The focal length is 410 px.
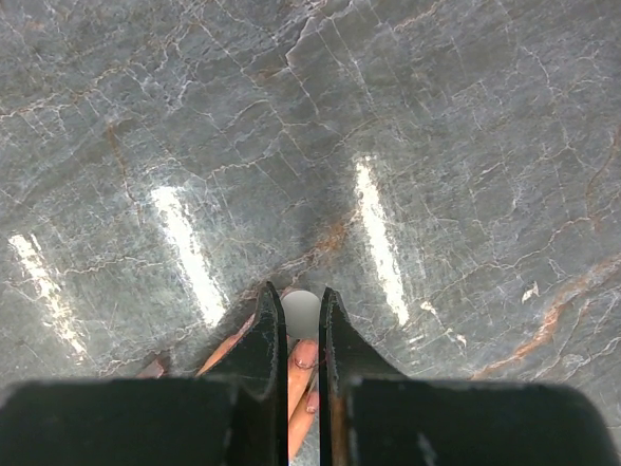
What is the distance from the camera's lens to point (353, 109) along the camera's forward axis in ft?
0.543

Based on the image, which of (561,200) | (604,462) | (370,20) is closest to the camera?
(604,462)

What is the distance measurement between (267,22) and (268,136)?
4.2cm

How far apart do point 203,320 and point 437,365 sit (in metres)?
0.116

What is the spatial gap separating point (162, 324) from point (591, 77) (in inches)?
8.35

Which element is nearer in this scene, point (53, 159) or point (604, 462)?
point (604, 462)

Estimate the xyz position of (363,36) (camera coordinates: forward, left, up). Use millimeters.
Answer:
(157, -20, 75)

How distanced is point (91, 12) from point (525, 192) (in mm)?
187

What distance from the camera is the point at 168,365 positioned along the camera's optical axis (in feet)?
0.659

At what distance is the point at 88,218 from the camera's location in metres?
0.179

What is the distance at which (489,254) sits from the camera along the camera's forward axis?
184 mm

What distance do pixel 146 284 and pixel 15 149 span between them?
7.7cm

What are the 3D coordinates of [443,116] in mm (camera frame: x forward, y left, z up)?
(166, -53, 47)

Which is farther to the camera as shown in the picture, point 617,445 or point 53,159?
point 617,445

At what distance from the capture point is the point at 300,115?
0.166 m

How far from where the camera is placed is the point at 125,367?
0.202m

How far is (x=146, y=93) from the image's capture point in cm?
16.4

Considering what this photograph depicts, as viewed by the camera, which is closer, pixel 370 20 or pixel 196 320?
pixel 370 20

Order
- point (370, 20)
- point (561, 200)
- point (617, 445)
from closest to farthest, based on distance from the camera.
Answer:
point (370, 20) < point (561, 200) < point (617, 445)

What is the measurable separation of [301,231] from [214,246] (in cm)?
3.9

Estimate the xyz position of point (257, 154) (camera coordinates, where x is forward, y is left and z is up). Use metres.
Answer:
(0.171, 0.022, 0.032)

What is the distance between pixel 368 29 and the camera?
0.514 ft

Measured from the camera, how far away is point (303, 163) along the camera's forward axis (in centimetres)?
17.2
